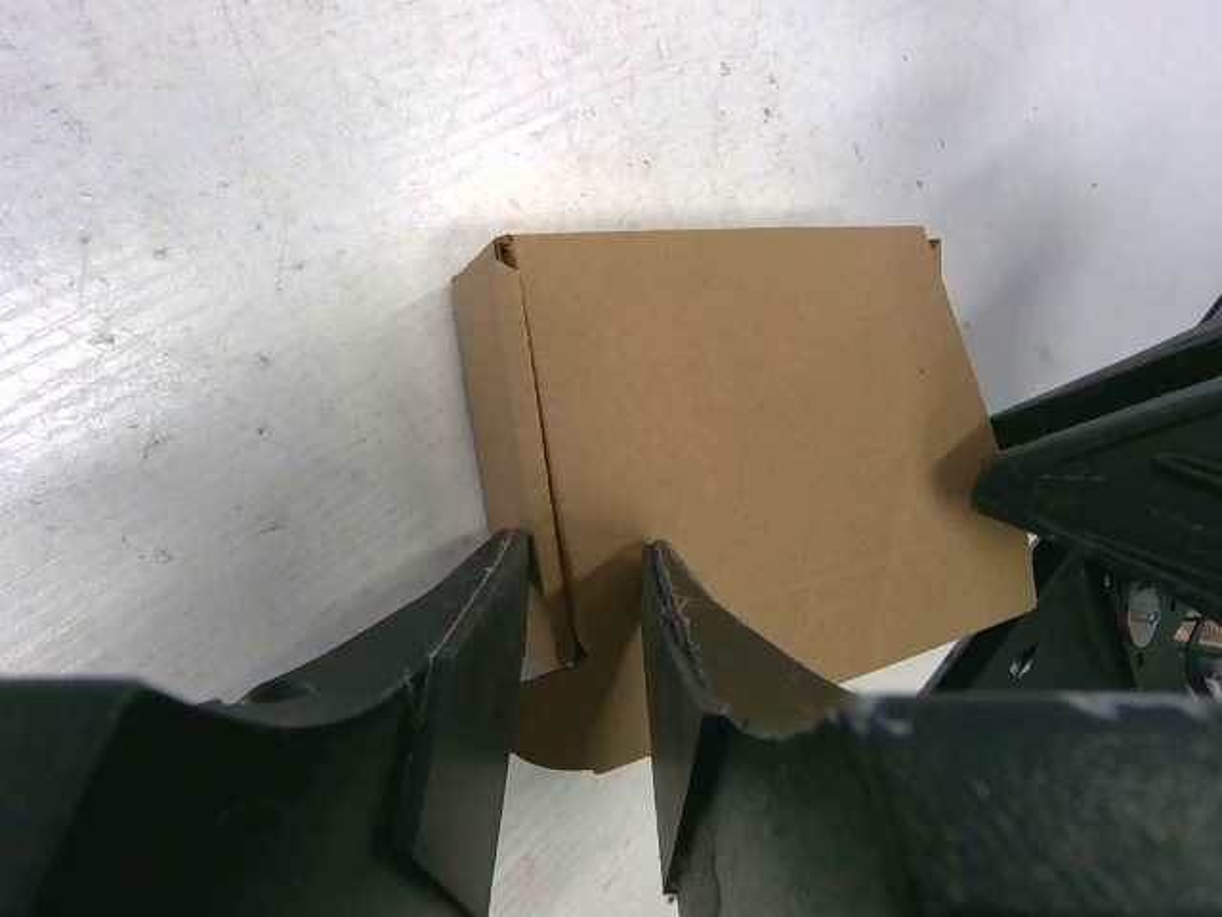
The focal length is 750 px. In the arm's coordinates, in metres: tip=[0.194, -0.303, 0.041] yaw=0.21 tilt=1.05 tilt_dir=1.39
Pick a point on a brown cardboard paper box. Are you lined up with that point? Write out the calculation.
Brown cardboard paper box: pixel (753, 400)
Going straight down, the gripper lands at: (582, 553)
Gap right in the picture ≈ 0.036 m
Gap up in the picture ≈ 0.032 m
Picture right, in the arm's axes = (cos(yaw), sin(yaw)) = (cos(0.21), sin(0.21)) = (0.978, 0.208)
Picture up, in the arm's axes = (-sin(yaw), cos(yaw)) = (-0.208, 0.978)
Move = gap right · picture right + gap up · picture up = 0.036 · (0.978, 0.208) + 0.032 · (-0.208, 0.978) = (0.029, 0.039) m
Goal = tip + move = (0.194, -0.303) + (0.029, 0.039) = (0.223, -0.264) m
Distance to move = √(0.029² + 0.039²) = 0.049 m
Lined up (within 0.02 m)? 0.049 ≥ 0.02, so no
